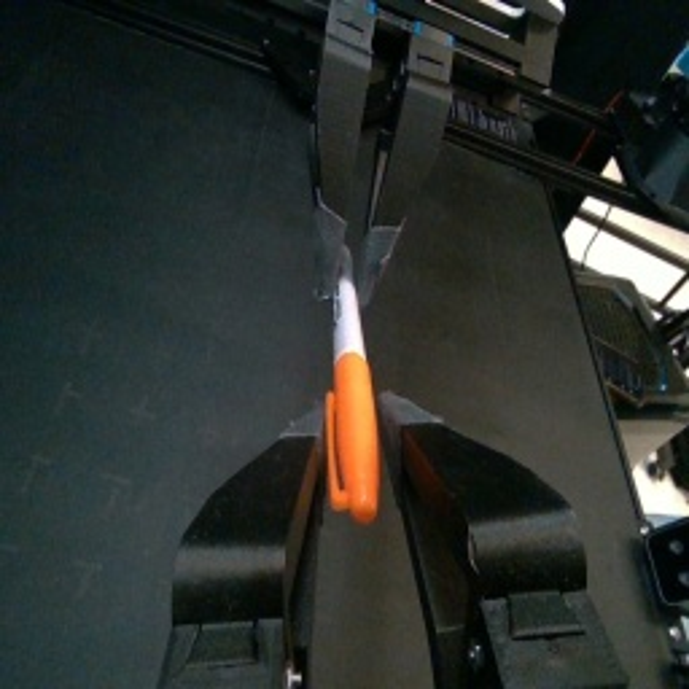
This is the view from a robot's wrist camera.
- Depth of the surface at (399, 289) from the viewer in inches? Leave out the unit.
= 17.6
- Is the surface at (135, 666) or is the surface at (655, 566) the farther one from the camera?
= surface at (655, 566)
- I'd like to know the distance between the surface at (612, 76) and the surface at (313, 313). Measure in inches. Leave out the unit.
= 26.5
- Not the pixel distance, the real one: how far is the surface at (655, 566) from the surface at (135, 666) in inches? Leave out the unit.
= 15.6
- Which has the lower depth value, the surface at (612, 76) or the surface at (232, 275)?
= surface at (232, 275)
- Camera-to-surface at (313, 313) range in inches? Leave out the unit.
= 15.9
